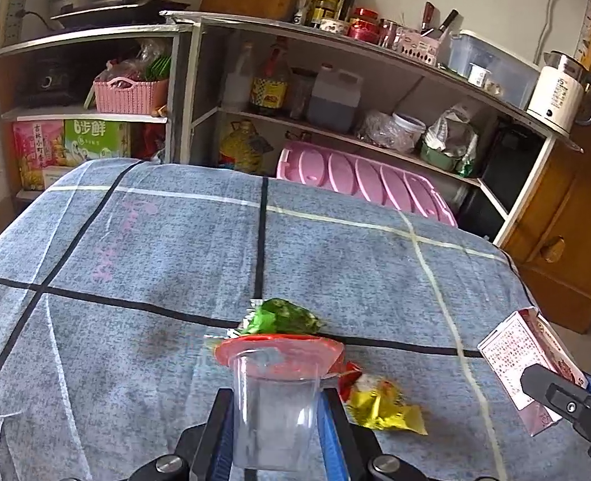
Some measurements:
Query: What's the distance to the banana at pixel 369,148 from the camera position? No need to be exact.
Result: No banana in this image
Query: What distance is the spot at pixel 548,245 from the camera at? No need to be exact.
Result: ~1.08m
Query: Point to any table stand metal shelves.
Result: 377,144
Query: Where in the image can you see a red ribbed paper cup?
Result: Not found
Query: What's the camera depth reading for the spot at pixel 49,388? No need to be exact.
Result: ~0.15m
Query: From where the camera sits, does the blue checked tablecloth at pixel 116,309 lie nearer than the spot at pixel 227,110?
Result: Yes
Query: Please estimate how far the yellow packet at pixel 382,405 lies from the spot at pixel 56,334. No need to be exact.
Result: ~0.20m
